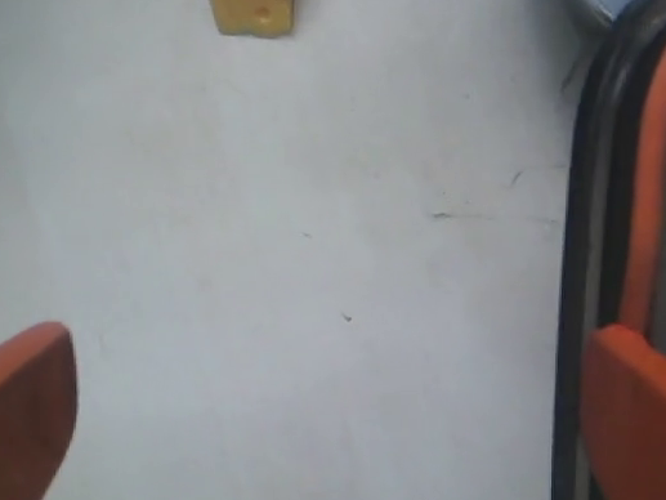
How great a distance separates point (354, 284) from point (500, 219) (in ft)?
0.215

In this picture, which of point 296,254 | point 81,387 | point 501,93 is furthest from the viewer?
point 81,387

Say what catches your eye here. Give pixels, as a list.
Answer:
- lid [660,179]

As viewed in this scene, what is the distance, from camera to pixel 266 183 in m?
0.270

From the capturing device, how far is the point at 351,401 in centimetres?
27.5

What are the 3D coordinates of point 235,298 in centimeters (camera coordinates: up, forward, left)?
(-2.1, 27.8, 4.2)

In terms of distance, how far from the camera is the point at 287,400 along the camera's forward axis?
0.280 m

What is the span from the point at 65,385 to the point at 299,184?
0.163 m

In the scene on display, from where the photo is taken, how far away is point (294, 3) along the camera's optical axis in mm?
258

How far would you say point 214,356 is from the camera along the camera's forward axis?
0.283m

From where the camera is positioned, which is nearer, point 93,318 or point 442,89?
point 442,89

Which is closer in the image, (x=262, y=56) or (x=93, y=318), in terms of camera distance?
(x=262, y=56)

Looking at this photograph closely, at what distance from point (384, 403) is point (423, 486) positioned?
0.123 ft

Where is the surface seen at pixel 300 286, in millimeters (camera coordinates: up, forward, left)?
(-16, 273, 14)

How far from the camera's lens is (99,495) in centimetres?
29.9

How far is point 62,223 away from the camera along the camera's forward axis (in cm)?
28.7

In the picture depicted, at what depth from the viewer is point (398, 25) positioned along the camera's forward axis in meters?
0.253

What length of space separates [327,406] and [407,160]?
0.110 meters
